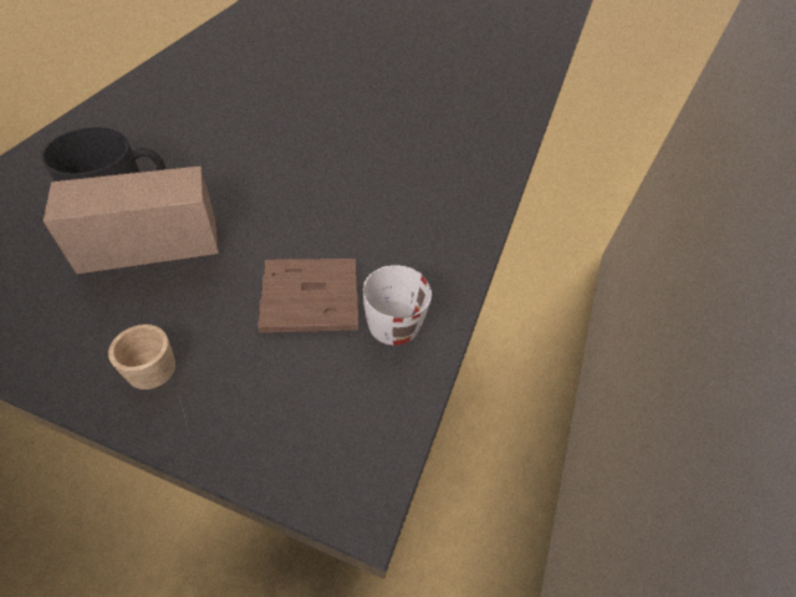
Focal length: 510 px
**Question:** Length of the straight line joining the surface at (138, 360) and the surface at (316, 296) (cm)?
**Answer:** About 18.1 centimeters.

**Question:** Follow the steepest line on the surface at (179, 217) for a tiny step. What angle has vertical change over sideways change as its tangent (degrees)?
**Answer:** About 90 degrees.

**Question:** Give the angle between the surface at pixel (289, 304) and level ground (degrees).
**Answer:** About 0 degrees.

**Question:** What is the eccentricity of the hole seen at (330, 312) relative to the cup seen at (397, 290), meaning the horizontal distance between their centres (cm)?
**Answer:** About 6.7 centimeters.

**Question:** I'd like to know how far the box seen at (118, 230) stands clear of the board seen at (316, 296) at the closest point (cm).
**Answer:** About 5.8 centimeters.

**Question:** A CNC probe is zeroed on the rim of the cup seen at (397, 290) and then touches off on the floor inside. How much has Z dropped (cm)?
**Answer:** About 5.0 centimeters.

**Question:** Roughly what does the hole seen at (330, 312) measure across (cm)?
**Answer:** About 1.4 centimeters.

